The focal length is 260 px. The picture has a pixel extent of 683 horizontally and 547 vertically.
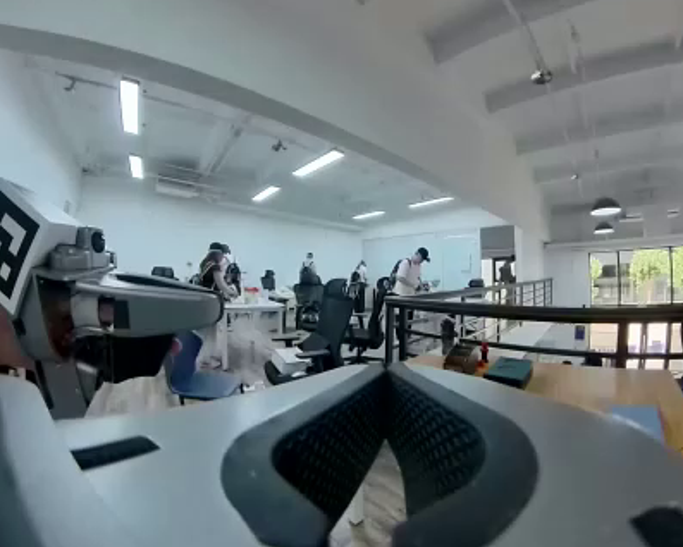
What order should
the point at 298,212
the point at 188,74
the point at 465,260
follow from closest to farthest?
the point at 188,74 < the point at 465,260 < the point at 298,212

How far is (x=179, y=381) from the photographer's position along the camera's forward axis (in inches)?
65.49

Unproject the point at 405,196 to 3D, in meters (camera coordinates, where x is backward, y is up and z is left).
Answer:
(-6.190, 1.935, -1.593)

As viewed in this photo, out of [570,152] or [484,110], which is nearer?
[484,110]

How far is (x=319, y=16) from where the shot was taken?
4.495ft

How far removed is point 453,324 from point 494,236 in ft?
17.338

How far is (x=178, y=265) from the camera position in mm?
5774

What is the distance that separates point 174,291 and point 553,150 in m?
5.985

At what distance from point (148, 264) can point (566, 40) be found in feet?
27.137

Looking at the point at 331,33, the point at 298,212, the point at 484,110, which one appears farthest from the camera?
the point at 298,212

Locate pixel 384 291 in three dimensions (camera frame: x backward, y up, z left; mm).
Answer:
(-2986, -216, -495)

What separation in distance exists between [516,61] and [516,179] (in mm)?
2400

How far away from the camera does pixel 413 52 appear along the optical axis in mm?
2019

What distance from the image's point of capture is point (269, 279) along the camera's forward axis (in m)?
6.535

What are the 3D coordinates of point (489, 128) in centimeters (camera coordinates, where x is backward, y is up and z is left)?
(-318.3, 223.5, -225.8)

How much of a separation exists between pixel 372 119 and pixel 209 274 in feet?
8.455

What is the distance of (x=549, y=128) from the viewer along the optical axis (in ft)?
10.598

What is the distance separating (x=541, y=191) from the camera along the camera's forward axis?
5186mm

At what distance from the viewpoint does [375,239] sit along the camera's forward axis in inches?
275.35

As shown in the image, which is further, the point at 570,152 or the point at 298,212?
the point at 298,212

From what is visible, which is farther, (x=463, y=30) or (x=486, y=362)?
(x=463, y=30)

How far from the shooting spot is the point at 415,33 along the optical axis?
2000 millimetres

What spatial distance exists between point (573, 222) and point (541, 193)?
4.193 feet
